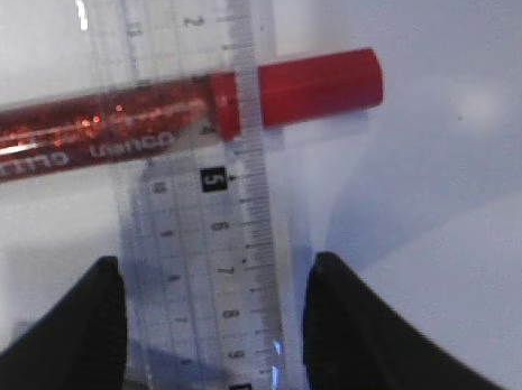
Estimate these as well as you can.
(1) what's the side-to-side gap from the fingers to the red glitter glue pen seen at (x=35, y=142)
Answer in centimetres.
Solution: Left: 3.4 cm.
